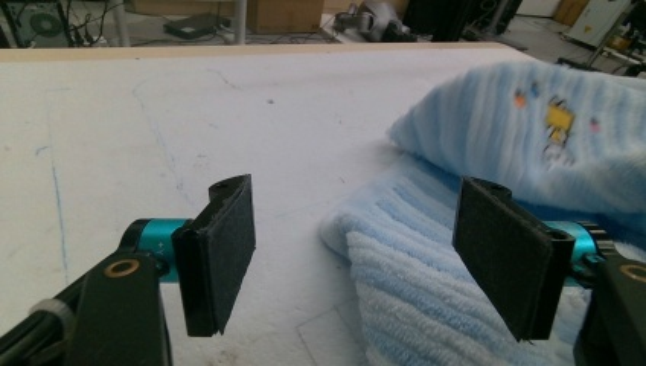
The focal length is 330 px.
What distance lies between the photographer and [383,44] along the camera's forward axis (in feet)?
1.656

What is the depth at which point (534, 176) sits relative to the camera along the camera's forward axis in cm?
19.0

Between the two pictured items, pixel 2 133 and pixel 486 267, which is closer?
pixel 486 267

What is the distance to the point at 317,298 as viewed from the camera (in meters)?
0.146

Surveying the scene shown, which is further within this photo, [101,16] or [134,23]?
[134,23]

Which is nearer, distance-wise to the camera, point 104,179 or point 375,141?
point 104,179

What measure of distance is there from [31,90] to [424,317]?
0.273 meters

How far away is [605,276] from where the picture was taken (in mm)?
61

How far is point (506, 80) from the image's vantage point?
20.3 centimetres

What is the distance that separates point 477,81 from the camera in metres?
0.202

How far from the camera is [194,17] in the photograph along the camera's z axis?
2.087m

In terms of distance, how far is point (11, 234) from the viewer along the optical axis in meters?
0.140

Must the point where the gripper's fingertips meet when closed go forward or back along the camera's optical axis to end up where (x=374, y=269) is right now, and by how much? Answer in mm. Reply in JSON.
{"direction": "forward", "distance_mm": 20}

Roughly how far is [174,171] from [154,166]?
0.45 inches

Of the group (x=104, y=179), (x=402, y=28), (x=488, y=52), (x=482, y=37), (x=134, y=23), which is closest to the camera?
(x=104, y=179)

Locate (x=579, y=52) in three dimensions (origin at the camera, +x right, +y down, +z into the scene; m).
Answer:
(2.651, -1.349, 3.390)

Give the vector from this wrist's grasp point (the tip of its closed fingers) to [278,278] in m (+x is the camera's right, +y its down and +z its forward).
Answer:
(-0.030, 0.041, 0.038)

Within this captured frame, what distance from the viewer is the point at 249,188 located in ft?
0.318

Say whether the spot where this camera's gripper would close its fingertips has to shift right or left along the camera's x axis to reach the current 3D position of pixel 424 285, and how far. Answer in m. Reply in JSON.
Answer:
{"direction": "right", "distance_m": 0.029}

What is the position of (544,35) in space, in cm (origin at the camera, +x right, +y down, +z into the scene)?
(249.3, -165.9, 369.2)

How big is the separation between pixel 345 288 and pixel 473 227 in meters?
0.076

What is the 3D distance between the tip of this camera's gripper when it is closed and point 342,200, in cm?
8.6

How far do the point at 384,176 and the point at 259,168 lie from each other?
82 mm

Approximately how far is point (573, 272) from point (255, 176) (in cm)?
16.2

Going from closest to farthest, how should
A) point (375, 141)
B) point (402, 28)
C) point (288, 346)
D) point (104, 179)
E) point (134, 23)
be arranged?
point (288, 346) < point (104, 179) < point (375, 141) < point (134, 23) < point (402, 28)

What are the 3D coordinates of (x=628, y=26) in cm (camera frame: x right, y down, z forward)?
(297.9, -152.7, 321.8)

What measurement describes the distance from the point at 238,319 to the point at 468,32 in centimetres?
348.9
